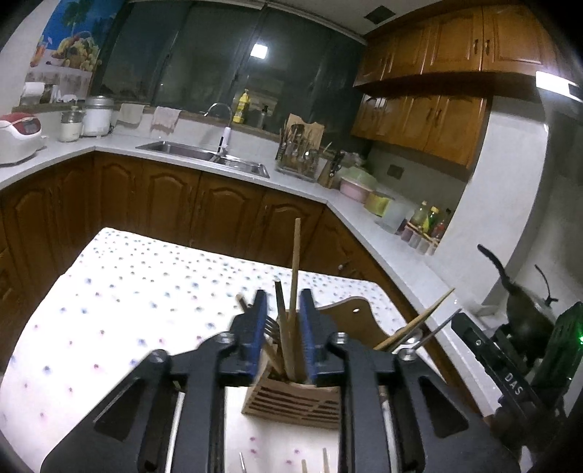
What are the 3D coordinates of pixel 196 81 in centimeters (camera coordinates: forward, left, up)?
(137.1, 66.3, 125.1)

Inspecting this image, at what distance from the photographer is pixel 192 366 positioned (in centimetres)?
6.1

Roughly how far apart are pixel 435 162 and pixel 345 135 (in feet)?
3.175

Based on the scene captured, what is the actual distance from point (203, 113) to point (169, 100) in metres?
0.353

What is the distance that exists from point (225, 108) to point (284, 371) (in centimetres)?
173.7

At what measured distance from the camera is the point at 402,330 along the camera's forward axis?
21.0 cm

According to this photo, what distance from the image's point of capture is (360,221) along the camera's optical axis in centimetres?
106.8

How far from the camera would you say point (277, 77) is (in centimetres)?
146.7

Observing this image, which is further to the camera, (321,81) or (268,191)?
(321,81)

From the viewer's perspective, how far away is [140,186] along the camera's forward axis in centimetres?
104.1

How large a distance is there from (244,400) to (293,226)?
1122 mm

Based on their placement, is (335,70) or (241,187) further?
(335,70)

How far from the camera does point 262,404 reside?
0.199m

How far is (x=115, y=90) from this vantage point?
1214 millimetres

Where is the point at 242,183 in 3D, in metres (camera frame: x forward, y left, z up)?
(1.147, 0.198, 0.290)

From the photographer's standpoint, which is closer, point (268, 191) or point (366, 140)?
point (268, 191)

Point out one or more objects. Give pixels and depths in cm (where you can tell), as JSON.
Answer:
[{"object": "fork", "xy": [270, 323]}, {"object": "tabletop", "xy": [109, 309], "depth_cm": 26.6}, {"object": "slatted wooden utensil holder", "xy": [291, 400], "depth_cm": 18.6}]

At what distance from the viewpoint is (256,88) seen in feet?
4.861
